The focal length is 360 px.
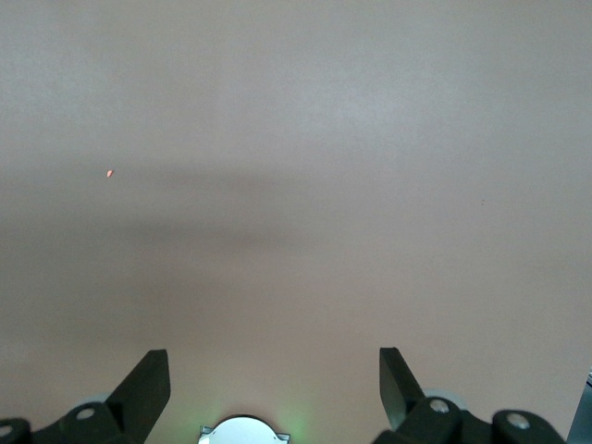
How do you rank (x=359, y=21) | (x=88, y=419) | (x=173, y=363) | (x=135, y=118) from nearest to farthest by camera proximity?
(x=88, y=419) → (x=359, y=21) → (x=135, y=118) → (x=173, y=363)

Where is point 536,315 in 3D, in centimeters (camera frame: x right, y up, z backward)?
(45.3, -17.6, -67.5)

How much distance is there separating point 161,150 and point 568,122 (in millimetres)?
681

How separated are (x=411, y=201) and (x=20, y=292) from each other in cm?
73.9

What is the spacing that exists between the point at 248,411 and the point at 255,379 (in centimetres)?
7.8

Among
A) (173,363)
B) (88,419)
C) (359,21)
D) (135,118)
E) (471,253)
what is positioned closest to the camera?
(88,419)

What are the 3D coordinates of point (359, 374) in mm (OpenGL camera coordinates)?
(121, -299, -707)

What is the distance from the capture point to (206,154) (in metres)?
0.60

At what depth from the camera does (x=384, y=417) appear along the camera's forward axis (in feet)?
2.40

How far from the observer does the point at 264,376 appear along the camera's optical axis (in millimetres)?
710

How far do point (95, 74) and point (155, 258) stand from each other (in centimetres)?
32.1

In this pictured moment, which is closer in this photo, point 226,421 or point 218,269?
point 218,269

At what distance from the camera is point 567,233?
0.64 meters

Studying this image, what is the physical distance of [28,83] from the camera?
1.890 ft

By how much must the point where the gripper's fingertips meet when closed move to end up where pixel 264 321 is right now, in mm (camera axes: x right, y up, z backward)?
(-54, -126, -516)

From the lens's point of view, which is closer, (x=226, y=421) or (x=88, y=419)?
(x=88, y=419)

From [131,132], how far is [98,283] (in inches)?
11.33

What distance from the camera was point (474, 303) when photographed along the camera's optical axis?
67.0cm

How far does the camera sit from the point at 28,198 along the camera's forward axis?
24.51 inches

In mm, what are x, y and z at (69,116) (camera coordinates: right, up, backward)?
(-379, 178, -588)

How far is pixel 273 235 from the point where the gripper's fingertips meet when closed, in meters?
0.48

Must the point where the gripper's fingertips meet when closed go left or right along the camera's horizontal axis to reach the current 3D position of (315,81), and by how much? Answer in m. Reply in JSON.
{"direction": "right", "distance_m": 0.039}

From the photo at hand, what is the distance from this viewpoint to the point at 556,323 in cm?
67.9

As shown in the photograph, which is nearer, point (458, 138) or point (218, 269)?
point (458, 138)

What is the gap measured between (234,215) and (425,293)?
38.0 cm

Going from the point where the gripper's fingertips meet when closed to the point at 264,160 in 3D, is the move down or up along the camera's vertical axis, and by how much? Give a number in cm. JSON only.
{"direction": "up", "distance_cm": 16.6}

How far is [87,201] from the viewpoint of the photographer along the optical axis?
0.62 m
